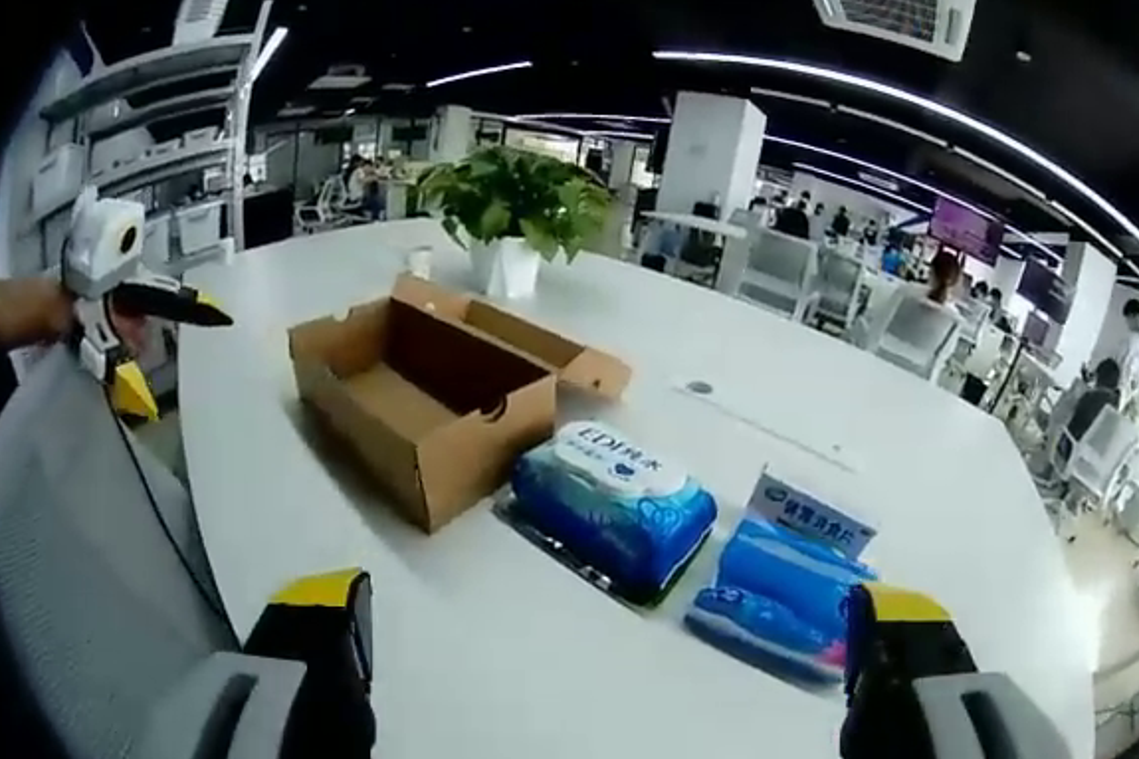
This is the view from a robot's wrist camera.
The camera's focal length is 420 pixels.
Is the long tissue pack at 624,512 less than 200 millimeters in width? Yes
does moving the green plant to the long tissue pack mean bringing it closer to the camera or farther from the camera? Closer
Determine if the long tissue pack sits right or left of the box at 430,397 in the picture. Right
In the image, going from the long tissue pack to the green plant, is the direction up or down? Up
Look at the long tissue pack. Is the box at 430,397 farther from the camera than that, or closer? Farther
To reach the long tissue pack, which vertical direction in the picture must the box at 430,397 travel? Down
